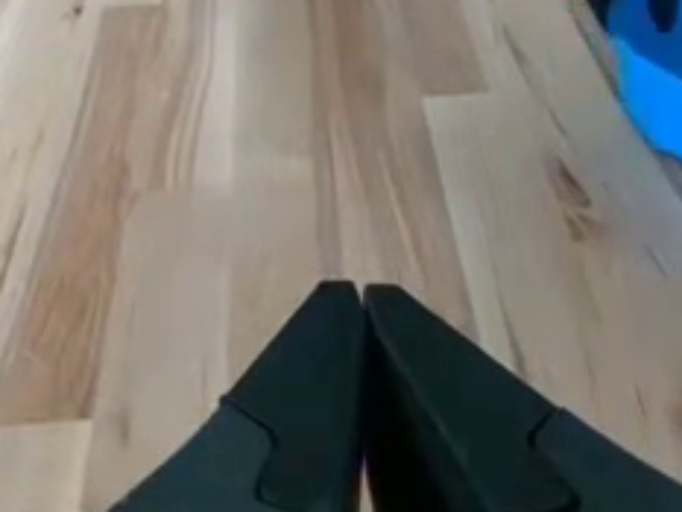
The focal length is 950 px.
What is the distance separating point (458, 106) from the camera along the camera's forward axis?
448 millimetres

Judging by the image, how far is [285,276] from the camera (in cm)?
36.8

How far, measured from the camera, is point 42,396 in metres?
0.328

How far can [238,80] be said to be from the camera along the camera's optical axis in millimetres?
473

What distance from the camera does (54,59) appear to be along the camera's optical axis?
1.621ft

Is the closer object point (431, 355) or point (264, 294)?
point (431, 355)

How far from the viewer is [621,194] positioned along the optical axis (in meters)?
0.397

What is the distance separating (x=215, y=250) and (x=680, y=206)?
18.9 cm

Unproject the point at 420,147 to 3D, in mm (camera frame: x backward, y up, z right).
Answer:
(-425, 49, 35)

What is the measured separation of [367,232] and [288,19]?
0.605 feet

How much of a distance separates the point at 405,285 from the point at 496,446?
29.3cm

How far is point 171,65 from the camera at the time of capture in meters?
0.485

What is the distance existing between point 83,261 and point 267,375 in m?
0.313

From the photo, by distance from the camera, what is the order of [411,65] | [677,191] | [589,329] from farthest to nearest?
[411,65], [677,191], [589,329]

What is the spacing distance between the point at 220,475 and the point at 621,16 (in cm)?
39.3

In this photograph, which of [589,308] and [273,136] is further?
[273,136]

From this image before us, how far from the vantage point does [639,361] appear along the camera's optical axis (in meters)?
0.333

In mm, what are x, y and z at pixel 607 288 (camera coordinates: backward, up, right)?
(-359, -11, 98)

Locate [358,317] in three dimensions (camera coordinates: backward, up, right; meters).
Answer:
(-0.096, -0.006, 0.002)

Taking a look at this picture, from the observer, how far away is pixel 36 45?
50.6cm

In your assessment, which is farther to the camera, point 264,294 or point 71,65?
point 71,65

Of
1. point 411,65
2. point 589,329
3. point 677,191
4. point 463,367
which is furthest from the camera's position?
point 411,65

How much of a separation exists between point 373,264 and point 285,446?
0.304m
